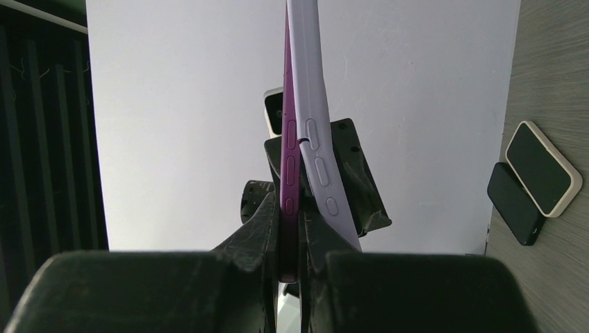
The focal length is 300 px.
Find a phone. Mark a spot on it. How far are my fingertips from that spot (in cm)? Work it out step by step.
Where the fingertips would meet: at (290, 201), depth ≈ 14.9 cm
Phone: at (551, 180), depth ≈ 40.4 cm
Forward = object depth − fingertip depth = 40.4 − 14.9 = 25.5 cm
Right of the fingertips ≈ 34.9 cm
Down from the fingertips ≈ 0.0 cm
Total distance = √(forward² + right² + down²) = √(25.5² + 34.9² + 0.0²) = 43.2 cm
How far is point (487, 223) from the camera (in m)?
0.667
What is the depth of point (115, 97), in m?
0.737
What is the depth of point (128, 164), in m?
0.764
